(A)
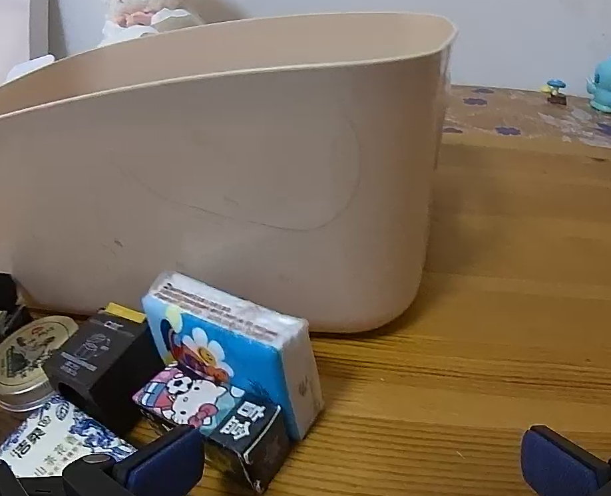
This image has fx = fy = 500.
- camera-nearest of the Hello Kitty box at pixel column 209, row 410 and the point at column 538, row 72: Hello Kitty box at pixel column 209, row 410
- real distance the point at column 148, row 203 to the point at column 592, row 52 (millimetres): 577
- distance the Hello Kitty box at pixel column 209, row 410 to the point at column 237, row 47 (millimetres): 267
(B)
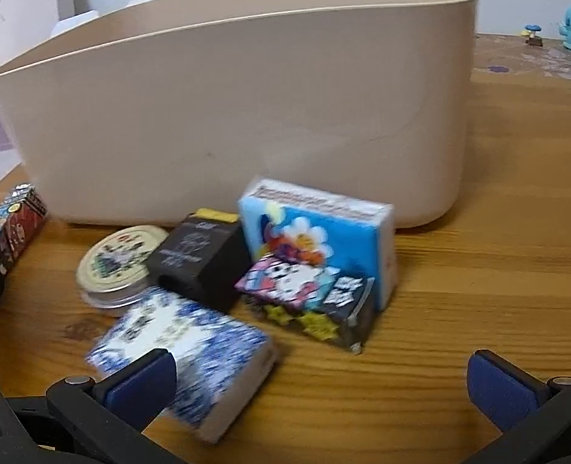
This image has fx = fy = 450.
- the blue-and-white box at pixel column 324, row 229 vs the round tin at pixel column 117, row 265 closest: blue-and-white box
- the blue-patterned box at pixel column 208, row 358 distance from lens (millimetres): 159
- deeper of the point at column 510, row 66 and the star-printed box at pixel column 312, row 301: point at column 510, row 66
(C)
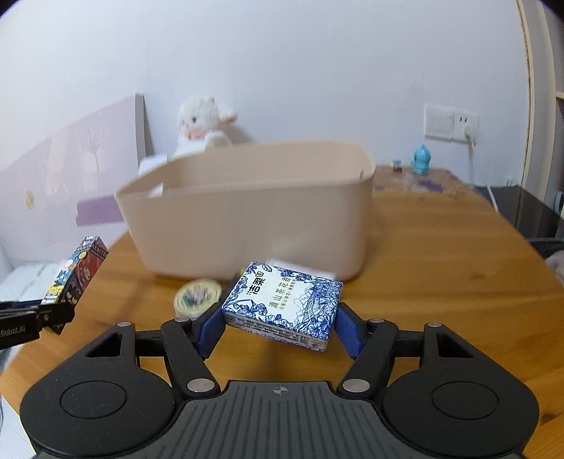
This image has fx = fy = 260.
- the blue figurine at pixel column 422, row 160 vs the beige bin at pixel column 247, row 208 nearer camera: beige bin
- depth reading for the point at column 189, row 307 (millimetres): 240
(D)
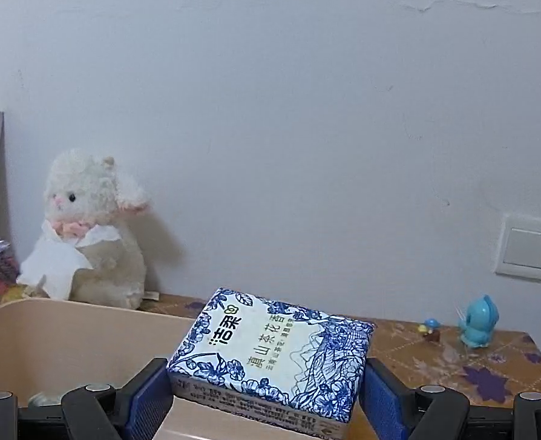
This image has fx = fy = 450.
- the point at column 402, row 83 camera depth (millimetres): 555
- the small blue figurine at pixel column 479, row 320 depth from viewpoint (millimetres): 538
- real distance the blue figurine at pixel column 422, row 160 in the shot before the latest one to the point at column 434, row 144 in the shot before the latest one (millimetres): 98
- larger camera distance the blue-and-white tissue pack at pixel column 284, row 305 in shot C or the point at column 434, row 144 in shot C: point at column 434, row 144 in shot C
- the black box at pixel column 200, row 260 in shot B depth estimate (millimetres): 192
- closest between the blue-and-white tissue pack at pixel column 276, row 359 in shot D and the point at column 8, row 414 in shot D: point at column 8, row 414 in shot D
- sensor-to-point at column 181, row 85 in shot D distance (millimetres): 600
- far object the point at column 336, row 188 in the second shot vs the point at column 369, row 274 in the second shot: point at column 336, row 188 in the second shot
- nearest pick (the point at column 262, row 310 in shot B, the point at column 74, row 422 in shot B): point at column 74, row 422 in shot B
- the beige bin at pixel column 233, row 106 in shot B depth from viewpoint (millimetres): 191
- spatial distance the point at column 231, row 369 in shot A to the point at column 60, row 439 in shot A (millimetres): 70
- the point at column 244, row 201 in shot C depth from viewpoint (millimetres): 217
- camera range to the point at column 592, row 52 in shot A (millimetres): 513
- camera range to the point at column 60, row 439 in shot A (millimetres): 153
